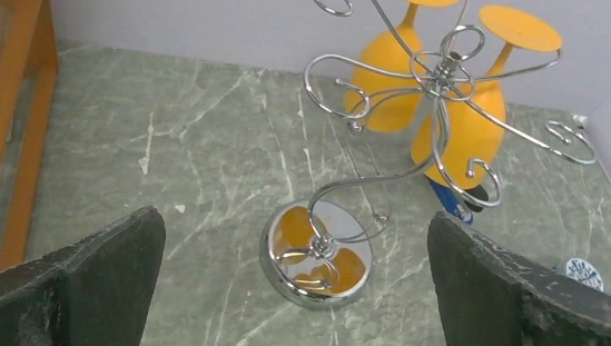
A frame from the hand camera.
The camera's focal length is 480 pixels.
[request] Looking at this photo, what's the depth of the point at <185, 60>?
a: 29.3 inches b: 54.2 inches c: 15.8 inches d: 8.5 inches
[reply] a
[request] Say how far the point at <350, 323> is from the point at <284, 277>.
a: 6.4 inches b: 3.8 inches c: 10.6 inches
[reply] b
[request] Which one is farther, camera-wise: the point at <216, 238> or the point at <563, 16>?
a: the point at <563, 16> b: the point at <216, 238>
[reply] a
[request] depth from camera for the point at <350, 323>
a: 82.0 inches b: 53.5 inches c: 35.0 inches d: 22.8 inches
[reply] d
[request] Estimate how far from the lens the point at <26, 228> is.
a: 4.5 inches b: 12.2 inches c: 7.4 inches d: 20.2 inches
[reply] d
